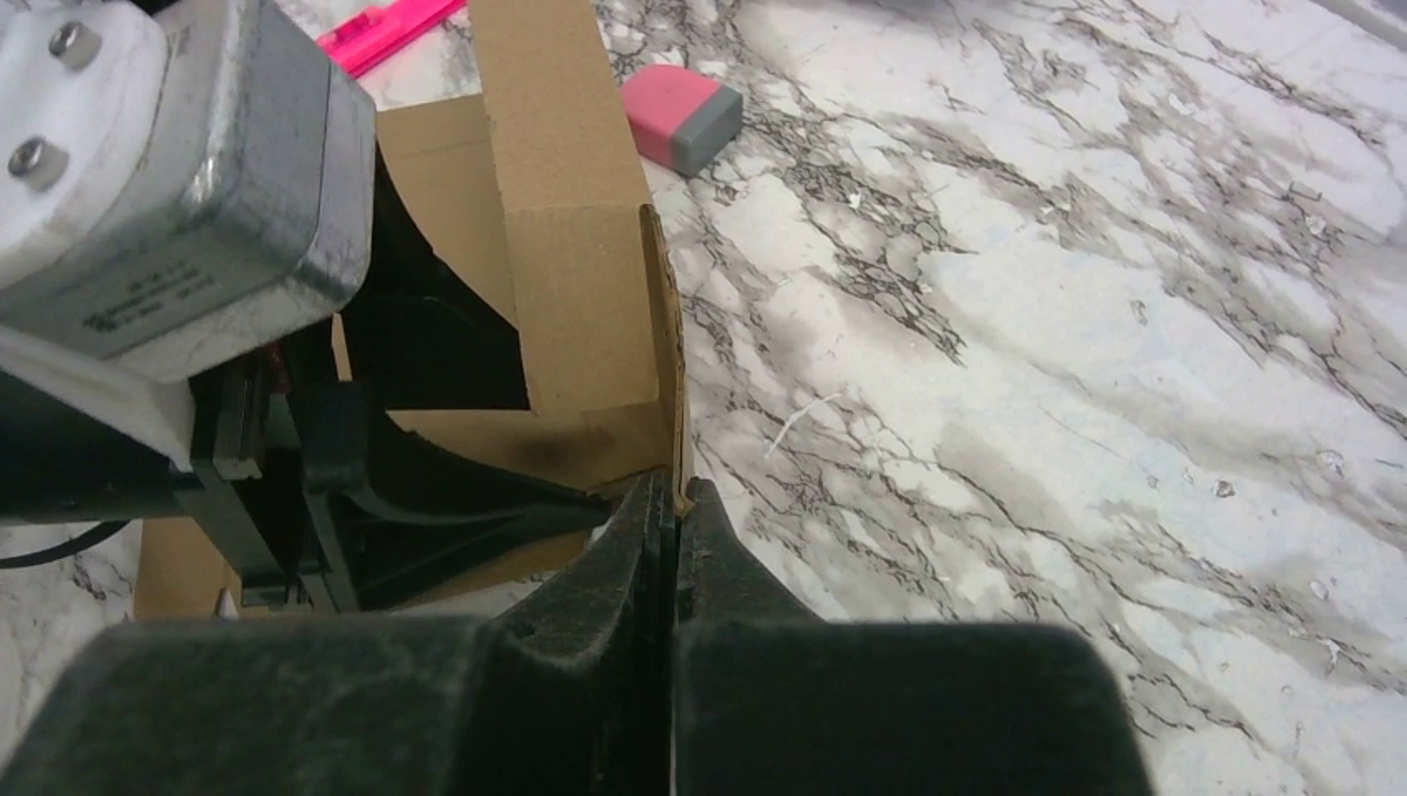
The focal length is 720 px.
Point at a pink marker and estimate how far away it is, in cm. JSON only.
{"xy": [369, 40], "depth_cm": 36.5}
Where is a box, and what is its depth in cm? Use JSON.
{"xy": [510, 161], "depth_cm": 15.0}
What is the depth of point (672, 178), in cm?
33.2
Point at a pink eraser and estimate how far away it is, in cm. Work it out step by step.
Position in the image: (681, 106)
Endpoints: (656, 162), (698, 73)
Span in pixels = √((698 − 656)² + (162 − 73)²) = 98 px
Actual span ≈ 4.6 cm
Depth = focal length × actual span / span in pixels = 720 × 4.6 / 98 = 33.8 cm
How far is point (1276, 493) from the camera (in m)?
0.257
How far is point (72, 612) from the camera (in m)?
0.240
